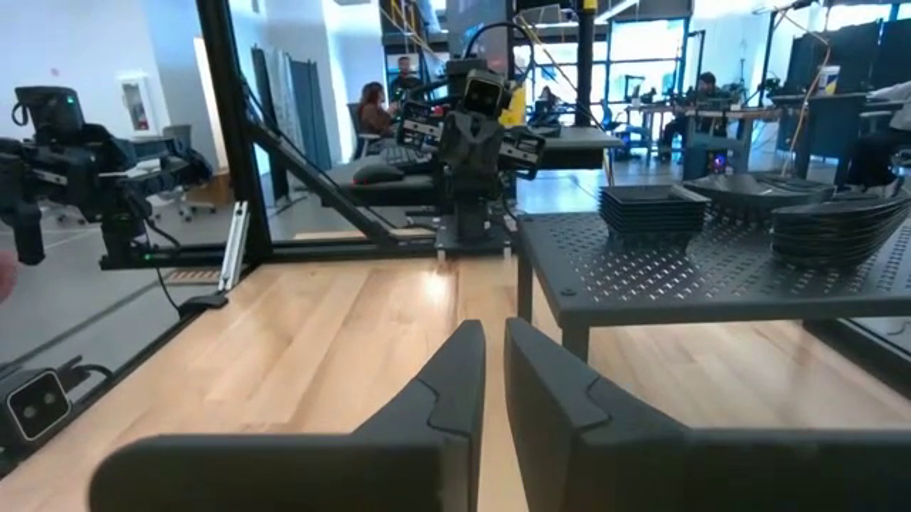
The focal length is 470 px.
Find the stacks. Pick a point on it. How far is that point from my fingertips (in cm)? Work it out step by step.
Where the fingertips would meet: pixel (497, 338), depth ≈ 10.9 cm
Stacks: pixel (652, 209), depth ≈ 32.8 cm
Forward = object depth − fingertip depth = 32.8 − 10.9 = 21.9 cm
Right of the fingertips ≈ 13.2 cm
Down from the fingertips ≈ -5.4 cm
Straight-line distance = √(forward² + right² + down²) = √(21.9² + 13.2² + (-5.4)²) = 26.1 cm
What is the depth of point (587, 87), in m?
1.434
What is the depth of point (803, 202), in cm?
35.6
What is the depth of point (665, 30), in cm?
402.7
